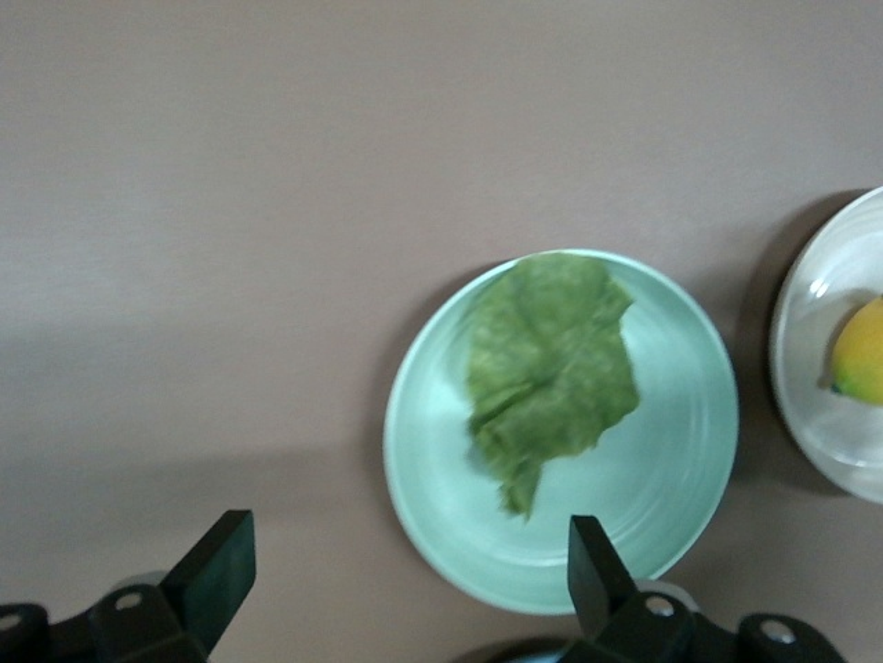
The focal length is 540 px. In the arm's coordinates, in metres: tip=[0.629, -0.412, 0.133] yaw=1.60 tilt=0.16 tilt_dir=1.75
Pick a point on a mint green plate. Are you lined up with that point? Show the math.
Mint green plate: pixel (654, 477)
Going straight down, the gripper lands at: (392, 448)
Error right in the picture ≈ 0.152 m
Error up in the picture ≈ -0.031 m
Picture right, in the arm's axes = (cos(yaw), sin(yaw)) = (cos(1.60), sin(1.60)) = (-0.029, 1.000)
Picture up, in the arm's axes = (-sin(yaw), cos(yaw)) = (-1.000, -0.029)
Move = error right × picture right + error up × picture up = 0.152 × (-0.029, 1.000) + (-0.031) × (-1.000, -0.029) = (0.027, 0.153) m
Target = tip + move = (0.629, -0.412) + (0.027, 0.153) = (0.656, -0.259) m
Distance to move = √(0.027² + 0.153²) = 0.155 m
Lined up (within 0.02 m)? 0.155 ≥ 0.02, so no
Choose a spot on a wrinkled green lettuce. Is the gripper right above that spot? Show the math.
Wrinkled green lettuce: pixel (549, 380)
Going straight down, the gripper lands at: (392, 448)
Error right in the picture ≈ 0.085 m
Error up in the picture ≈ 0.031 m
Picture right, in the arm's axes = (cos(yaw), sin(yaw)) = (cos(1.60), sin(1.60)) = (-0.029, 1.000)
Picture up, in the arm's axes = (-sin(yaw), cos(yaw)) = (-1.000, -0.029)
Move = error right × picture right + error up × picture up = 0.085 × (-0.029, 1.000) + 0.031 × (-1.000, -0.029) = (-0.033, 0.084) m
Target = tip + move = (0.629, -0.412) + (-0.033, 0.084) = (0.596, -0.328) m
Distance to move = √((-0.033)² + 0.084²) = 0.090 m
Lined up (within 0.02 m)? 0.090 ≥ 0.02, so no
